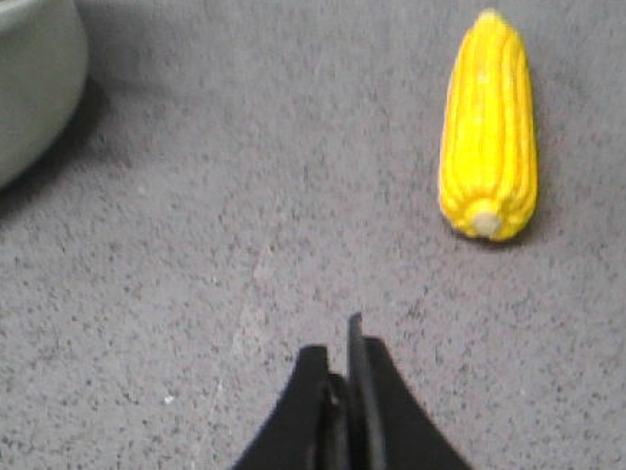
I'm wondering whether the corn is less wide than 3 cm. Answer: No
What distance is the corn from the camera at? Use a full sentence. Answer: The depth at the corn is 34.0 cm.
